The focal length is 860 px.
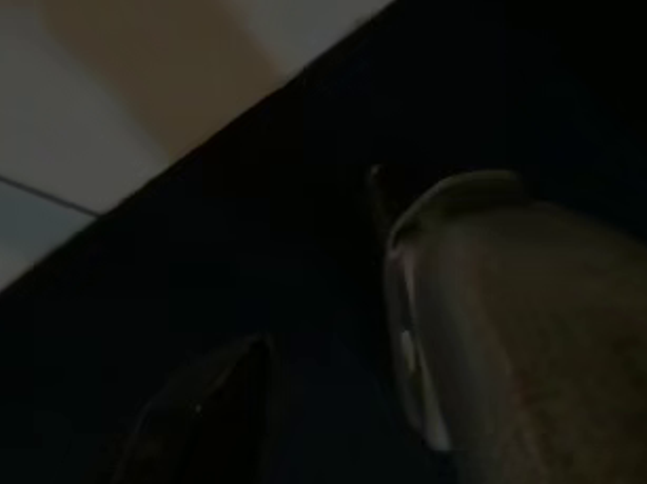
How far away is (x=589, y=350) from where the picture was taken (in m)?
0.143

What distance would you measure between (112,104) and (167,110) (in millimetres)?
36

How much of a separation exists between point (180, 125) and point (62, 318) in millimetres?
159

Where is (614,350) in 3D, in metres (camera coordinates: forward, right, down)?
(0.141, 0.049, 0.019)

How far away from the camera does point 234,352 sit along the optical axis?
0.102m

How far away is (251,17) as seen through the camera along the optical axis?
0.598 metres

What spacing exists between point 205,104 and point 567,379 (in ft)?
1.636

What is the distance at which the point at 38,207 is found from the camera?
617mm

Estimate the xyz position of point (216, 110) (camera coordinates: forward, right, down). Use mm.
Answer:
(610, -72, -90)

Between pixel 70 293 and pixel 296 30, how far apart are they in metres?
0.240

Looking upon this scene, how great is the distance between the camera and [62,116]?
0.608 meters

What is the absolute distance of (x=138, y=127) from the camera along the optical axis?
2.001 ft

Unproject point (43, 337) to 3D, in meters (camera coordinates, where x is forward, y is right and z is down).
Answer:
(0.631, -0.193, 0.068)

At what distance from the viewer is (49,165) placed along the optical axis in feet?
2.011

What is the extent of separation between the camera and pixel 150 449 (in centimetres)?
8.3

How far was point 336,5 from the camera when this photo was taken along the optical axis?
0.598m
